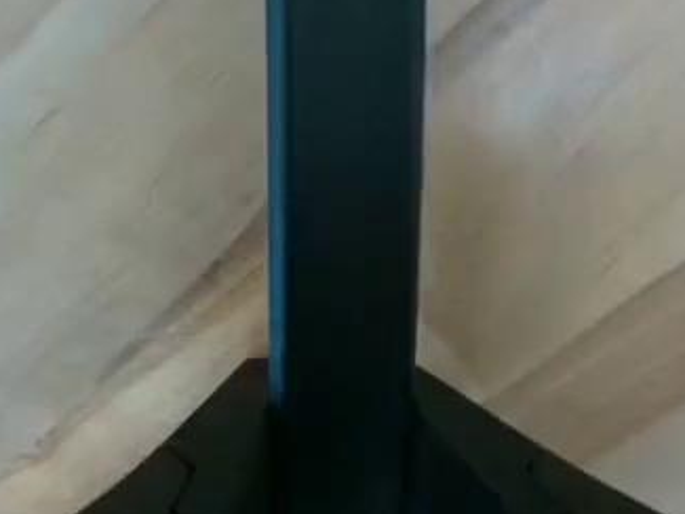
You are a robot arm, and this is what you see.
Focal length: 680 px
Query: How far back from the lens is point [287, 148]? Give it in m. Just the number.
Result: 0.078
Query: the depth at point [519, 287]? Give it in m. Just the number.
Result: 0.103
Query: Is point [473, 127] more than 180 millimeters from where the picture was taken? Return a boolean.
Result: False
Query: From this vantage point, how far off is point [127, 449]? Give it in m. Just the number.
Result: 0.109
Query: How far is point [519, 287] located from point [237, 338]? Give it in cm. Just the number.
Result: 4.3
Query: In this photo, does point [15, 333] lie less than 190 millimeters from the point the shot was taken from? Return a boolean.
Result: True
